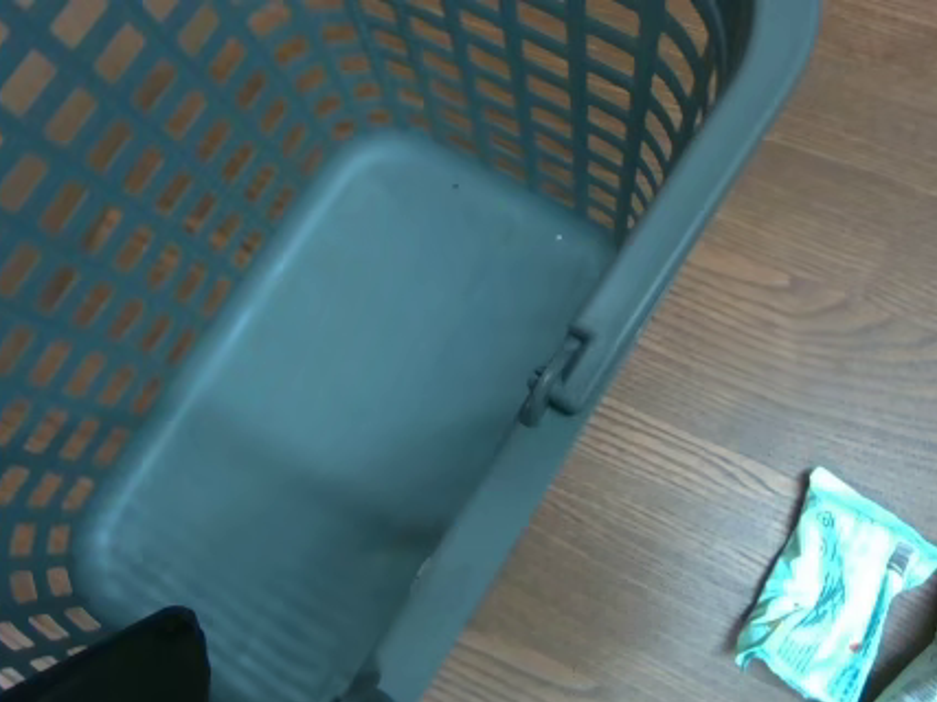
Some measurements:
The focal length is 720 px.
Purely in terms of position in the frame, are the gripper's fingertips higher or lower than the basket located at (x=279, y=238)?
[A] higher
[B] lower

B

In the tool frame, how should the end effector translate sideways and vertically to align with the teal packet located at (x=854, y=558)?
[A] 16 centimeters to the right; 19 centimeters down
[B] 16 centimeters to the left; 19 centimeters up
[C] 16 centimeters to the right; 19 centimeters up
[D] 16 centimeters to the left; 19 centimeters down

A

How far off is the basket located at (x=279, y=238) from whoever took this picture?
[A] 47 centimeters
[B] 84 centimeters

A

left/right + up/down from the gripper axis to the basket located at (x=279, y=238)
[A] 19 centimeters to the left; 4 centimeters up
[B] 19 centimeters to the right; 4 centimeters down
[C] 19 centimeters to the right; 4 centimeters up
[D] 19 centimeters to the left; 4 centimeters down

D

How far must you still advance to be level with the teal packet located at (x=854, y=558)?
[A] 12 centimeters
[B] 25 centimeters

B

